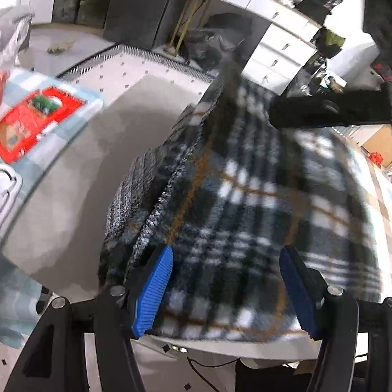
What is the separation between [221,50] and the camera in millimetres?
1225

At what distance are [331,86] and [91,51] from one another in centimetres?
157.3

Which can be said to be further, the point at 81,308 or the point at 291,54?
the point at 291,54

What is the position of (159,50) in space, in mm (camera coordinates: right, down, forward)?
(-299, -1058, 1318)

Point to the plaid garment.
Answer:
(235, 201)

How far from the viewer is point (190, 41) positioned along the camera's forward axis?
1232mm

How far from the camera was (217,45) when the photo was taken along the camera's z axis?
1201mm

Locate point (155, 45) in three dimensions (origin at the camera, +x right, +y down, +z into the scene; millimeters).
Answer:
(-332, -1091, 1298)

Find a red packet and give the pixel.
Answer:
(30, 121)

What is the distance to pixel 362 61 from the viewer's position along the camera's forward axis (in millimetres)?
1093

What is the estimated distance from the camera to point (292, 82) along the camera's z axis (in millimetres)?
1134

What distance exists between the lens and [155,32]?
3.750 ft

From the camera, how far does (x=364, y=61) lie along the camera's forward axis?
3.565 feet

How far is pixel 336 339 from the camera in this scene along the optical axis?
1.67 inches

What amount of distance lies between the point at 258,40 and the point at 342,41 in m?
0.599

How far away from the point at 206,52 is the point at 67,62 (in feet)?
3.046

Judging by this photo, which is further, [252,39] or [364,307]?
[252,39]

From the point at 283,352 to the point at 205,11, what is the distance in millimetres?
1892

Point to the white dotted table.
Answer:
(115, 72)

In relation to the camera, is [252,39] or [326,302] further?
[252,39]
